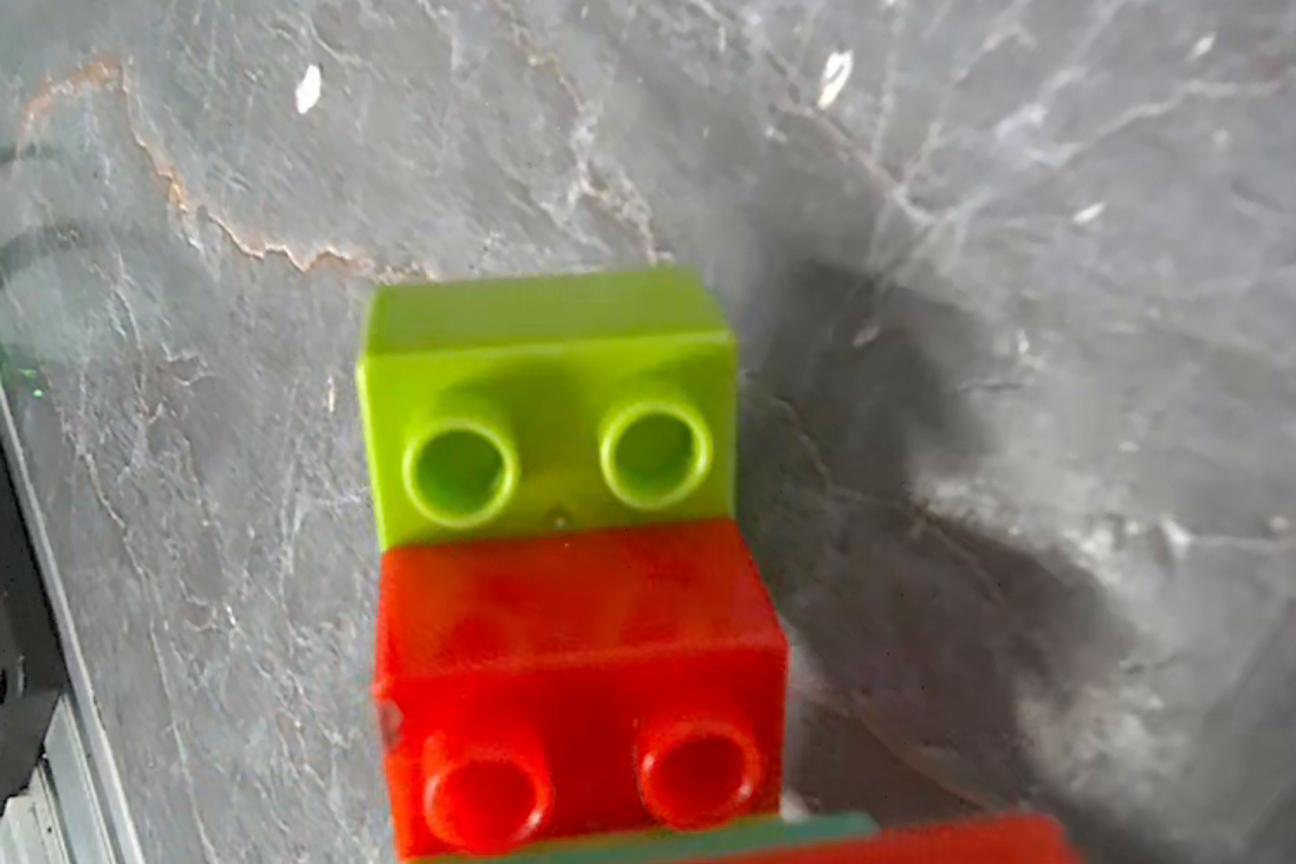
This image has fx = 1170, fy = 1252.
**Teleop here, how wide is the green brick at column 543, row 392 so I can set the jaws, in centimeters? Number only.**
2.2

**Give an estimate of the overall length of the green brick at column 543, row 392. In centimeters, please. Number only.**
3.1

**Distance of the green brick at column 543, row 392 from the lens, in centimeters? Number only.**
9.9

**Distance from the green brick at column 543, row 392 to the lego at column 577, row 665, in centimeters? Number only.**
2.3

